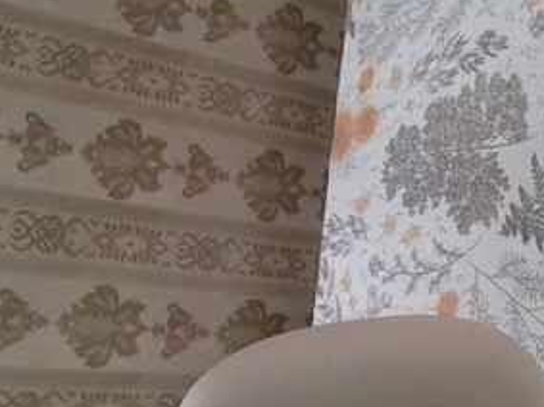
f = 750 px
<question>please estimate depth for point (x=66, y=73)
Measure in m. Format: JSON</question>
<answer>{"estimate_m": 0.642}</answer>
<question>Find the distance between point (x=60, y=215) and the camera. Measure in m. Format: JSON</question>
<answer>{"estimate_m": 0.636}</answer>
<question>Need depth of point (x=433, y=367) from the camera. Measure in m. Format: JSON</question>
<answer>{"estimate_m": 0.075}</answer>
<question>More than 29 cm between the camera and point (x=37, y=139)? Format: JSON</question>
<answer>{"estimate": true}</answer>
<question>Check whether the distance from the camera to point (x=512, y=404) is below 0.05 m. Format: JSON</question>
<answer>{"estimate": false}</answer>
